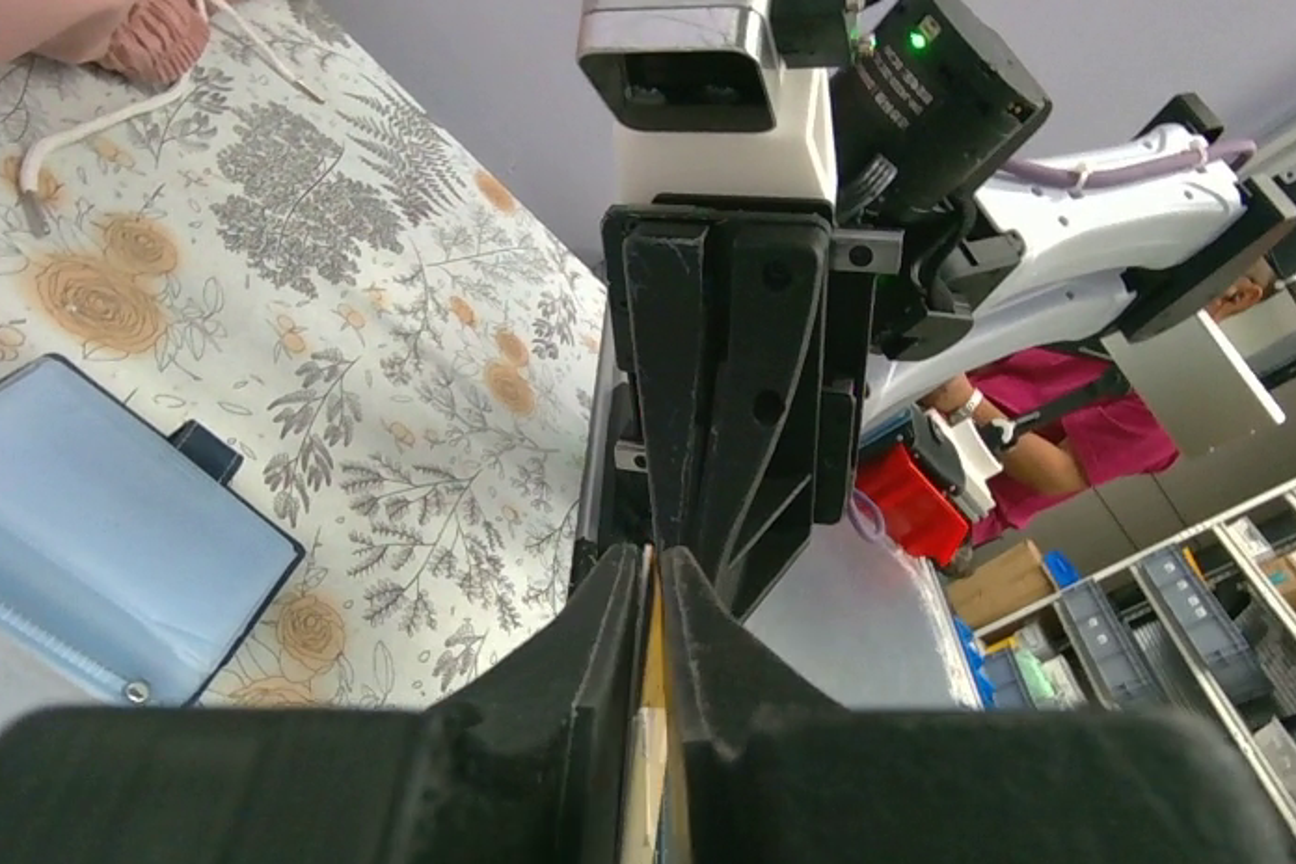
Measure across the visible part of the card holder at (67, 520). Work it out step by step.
Physical size ≈ 7.3 cm
Edge pixels: (4, 629), (141, 421)
Size in the image = √((141 − 4)² + (629 − 421)²) = 249 px
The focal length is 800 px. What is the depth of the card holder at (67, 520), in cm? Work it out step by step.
Depth = focal length × physical size / size in the image = 800 × 7.3 / 249 = 23.5 cm
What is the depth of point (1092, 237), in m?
0.38
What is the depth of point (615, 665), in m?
0.09
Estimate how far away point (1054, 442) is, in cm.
148.3
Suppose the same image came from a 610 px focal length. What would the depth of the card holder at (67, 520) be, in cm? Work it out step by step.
Depth = focal length × physical size / size in the image = 610 × 7.3 / 249 = 17.9 cm
